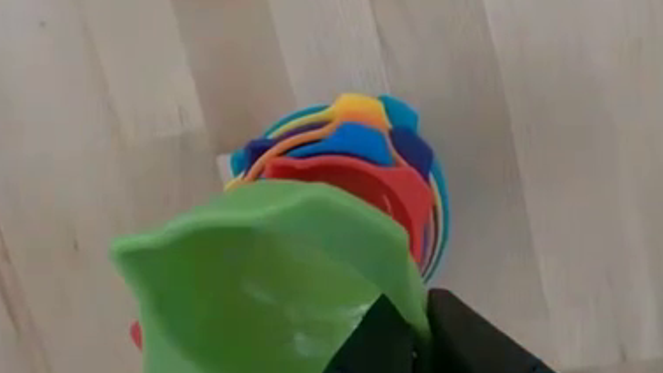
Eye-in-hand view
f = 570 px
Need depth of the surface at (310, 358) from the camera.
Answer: Roughly 10.2 cm
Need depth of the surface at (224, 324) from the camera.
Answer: Roughly 10.3 cm
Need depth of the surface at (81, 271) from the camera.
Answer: Roughly 29.6 cm
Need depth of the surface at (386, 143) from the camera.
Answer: Roughly 17.1 cm
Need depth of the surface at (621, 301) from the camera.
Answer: Roughly 22.8 cm
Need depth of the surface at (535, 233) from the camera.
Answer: Roughly 23.4 cm
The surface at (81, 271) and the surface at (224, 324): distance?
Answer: Roughly 22.2 cm
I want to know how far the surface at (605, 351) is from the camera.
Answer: Roughly 23.1 cm
